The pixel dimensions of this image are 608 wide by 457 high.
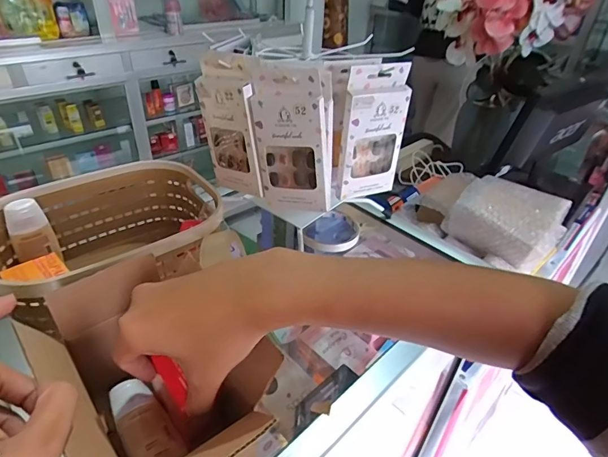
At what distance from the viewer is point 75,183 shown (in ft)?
1.45

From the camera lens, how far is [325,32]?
8.007 ft

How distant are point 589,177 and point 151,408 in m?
1.17

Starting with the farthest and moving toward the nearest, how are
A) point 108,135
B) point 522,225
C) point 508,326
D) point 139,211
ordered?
point 108,135
point 522,225
point 139,211
point 508,326

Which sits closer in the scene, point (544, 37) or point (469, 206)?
point (469, 206)

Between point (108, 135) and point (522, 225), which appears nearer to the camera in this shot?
point (522, 225)

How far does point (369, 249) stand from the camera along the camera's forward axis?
611mm

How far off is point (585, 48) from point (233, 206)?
4.237ft

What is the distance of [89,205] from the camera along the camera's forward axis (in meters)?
0.46

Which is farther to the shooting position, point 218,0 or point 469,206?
point 218,0

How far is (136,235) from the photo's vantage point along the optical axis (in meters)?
0.51

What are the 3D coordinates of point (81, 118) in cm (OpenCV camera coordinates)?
(-85.3, -42.1, 156.9)

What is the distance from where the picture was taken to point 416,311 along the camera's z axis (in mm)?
244

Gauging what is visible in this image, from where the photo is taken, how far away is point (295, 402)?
554mm

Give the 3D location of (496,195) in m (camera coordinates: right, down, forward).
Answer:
(0.340, -0.057, 0.724)

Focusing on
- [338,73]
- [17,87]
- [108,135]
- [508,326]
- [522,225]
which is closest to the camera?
[508,326]

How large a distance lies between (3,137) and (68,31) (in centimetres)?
46.9

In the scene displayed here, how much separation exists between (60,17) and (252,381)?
5.836ft

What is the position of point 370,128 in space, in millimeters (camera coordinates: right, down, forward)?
(68, -102, 418)

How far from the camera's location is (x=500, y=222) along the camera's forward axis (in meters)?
0.69

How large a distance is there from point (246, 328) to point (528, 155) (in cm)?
94.1

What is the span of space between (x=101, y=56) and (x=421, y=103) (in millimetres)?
1834

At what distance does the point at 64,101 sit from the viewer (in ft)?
5.20
